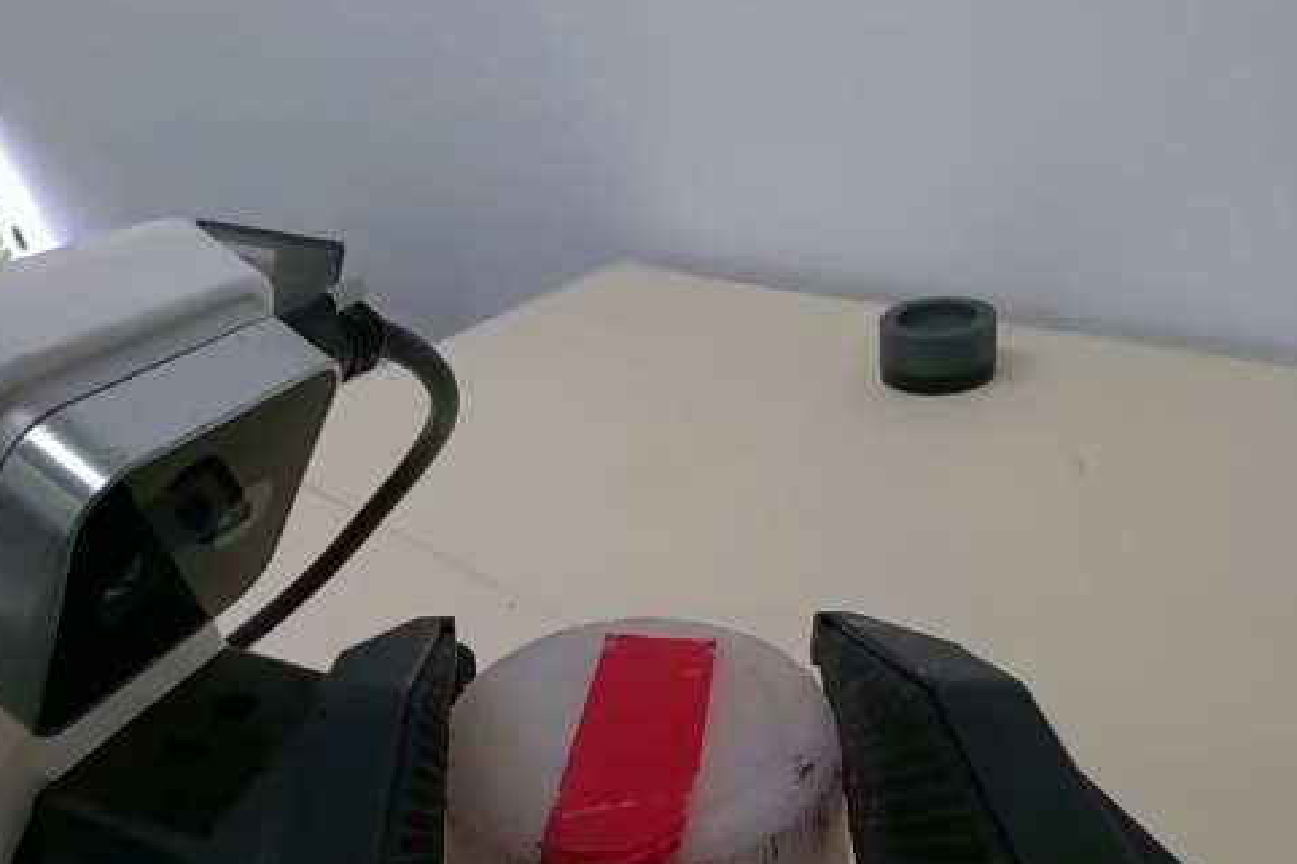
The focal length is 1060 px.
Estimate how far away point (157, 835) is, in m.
0.133
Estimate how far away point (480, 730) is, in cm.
9.6
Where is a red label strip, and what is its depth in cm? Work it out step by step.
Position in the image: (614, 822)
Edge pixels: (559, 795), (684, 812)
Size in pixels = sqrt((684 - 559)**2 + (812 - 795)**2) = 126 px
Physical size ~ 1.0 cm
Distance = focal length * physical size / size in pixels = 1060 * 1.0 / 126 = 8.4 cm
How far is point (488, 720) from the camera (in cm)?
9.7
